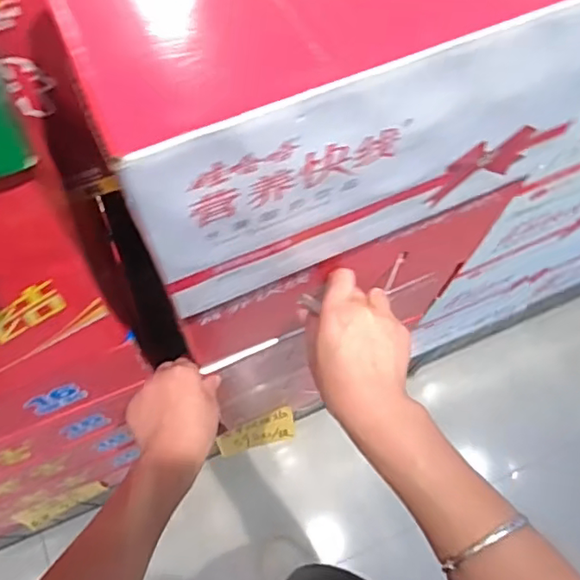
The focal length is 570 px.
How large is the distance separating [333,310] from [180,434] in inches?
6.79

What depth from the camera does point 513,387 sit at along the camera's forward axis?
5.546 ft

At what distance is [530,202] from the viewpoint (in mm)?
566

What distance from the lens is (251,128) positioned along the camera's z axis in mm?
251

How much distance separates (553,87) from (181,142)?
0.245m

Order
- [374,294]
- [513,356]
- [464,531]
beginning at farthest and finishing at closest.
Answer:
[513,356], [374,294], [464,531]

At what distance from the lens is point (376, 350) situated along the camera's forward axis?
0.435 metres

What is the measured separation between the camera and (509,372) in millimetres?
1675

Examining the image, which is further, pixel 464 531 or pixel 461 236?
pixel 461 236

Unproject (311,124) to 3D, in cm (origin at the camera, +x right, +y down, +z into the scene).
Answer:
(1.0, -8.0, 26.7)

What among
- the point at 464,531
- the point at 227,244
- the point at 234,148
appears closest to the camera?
the point at 234,148

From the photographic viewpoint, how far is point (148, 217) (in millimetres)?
277

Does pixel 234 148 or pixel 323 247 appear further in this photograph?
pixel 323 247

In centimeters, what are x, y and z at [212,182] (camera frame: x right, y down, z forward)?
(-3.8, -5.3, 27.3)

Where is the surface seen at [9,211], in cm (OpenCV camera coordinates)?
(-16.0, -4.5, 32.1)

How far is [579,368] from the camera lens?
5.365 feet

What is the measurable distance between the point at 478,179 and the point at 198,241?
22.8 centimetres

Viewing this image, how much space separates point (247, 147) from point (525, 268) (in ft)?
2.324

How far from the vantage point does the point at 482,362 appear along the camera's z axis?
1.679 metres

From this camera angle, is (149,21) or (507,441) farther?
(507,441)

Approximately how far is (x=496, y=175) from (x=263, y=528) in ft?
3.546

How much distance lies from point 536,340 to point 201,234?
1527 mm

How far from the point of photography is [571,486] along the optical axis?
174.0cm
